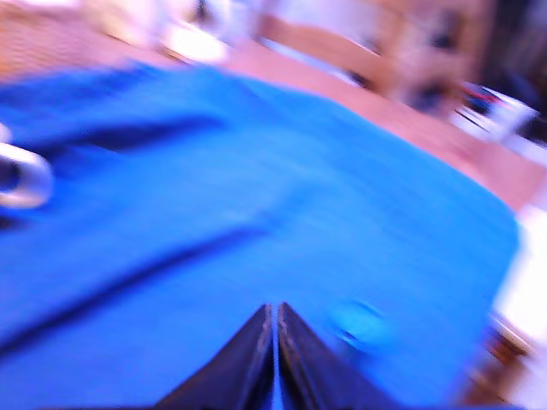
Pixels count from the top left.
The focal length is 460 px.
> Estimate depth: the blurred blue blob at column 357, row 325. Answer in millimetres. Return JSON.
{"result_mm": 293}
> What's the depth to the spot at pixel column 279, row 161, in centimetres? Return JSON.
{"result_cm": 51}
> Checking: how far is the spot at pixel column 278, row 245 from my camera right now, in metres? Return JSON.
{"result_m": 0.40}
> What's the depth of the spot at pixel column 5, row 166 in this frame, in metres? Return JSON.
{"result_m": 0.36}
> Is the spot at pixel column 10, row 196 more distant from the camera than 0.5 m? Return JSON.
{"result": false}
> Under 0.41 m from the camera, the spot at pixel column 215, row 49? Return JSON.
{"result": false}
